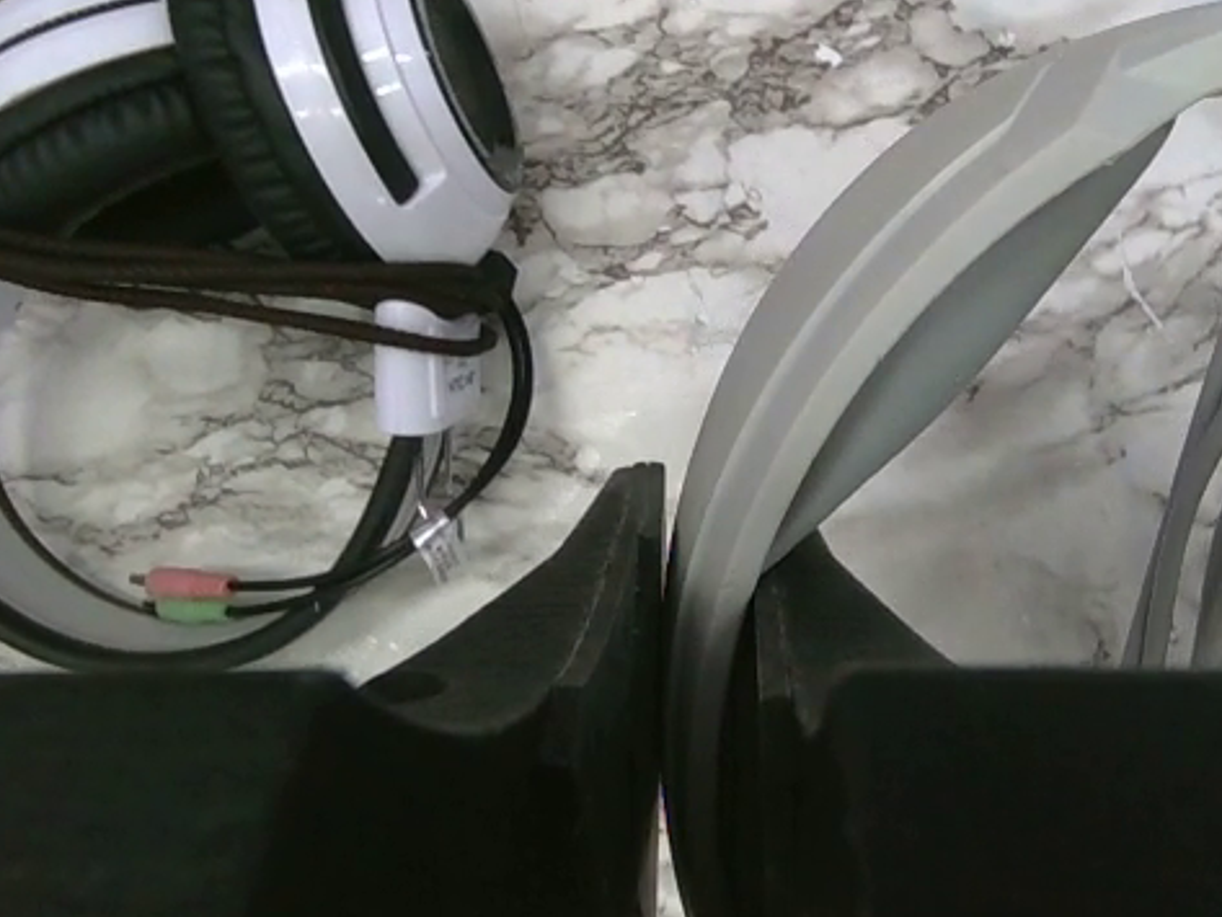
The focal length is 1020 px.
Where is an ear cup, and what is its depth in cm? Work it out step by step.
Location: (104, 153)
Edges: (6, 223), (201, 134)
Size in pixels = sqrt((201 - 6)^2 + (223 - 134)^2) = 214 px
True size: about 4.8 cm
Depth = focal length * true size / size in pixels = 1020 * 4.8 / 214 = 22.9 cm
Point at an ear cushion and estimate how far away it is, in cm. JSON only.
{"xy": [228, 81], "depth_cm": 21.7}
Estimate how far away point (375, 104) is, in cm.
22.6
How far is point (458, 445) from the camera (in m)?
0.304
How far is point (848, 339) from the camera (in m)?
0.099
